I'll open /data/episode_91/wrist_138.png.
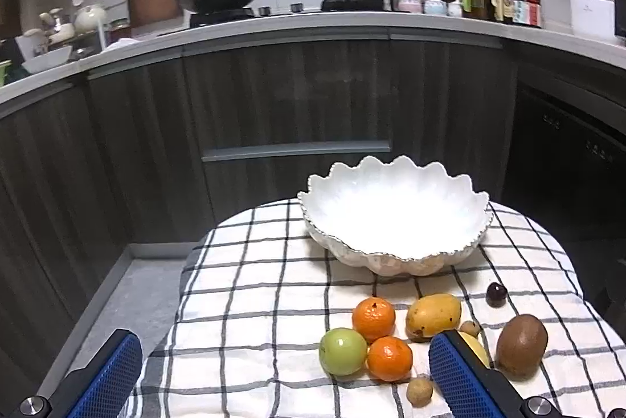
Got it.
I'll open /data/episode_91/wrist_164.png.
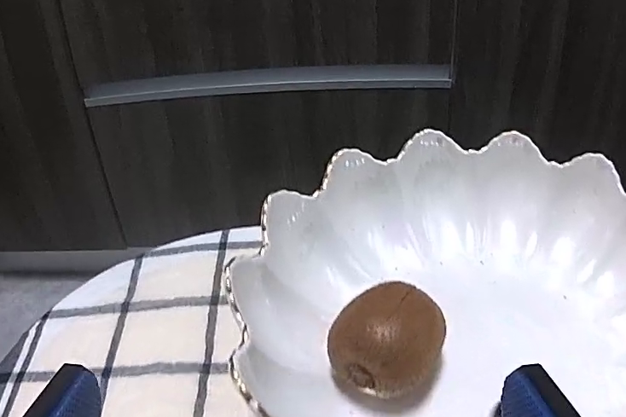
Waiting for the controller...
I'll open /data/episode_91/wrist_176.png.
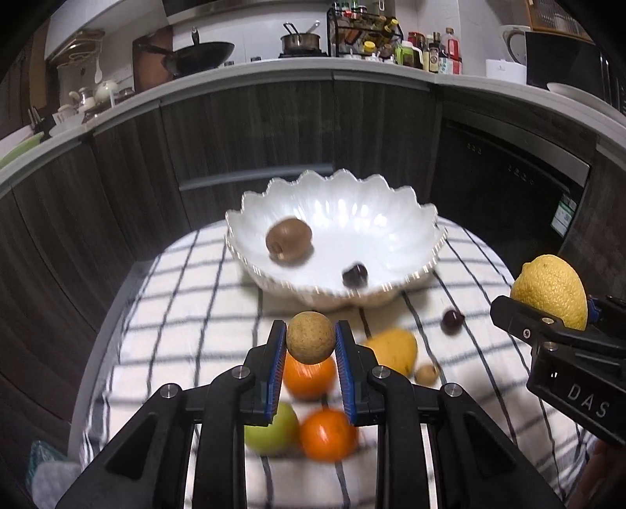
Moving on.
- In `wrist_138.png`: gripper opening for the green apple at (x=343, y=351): 2 inches
